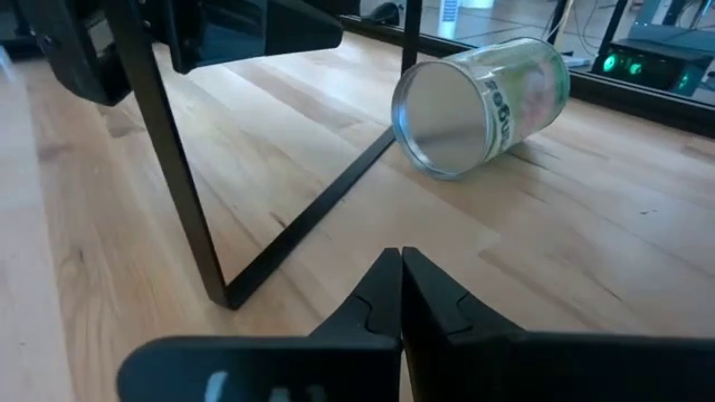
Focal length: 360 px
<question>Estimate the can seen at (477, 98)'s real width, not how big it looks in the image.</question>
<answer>approx. 2.4 inches</answer>
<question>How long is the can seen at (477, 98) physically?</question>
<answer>approx. 4.6 inches</answer>
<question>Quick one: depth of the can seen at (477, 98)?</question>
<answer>approx. 7.5 inches</answer>
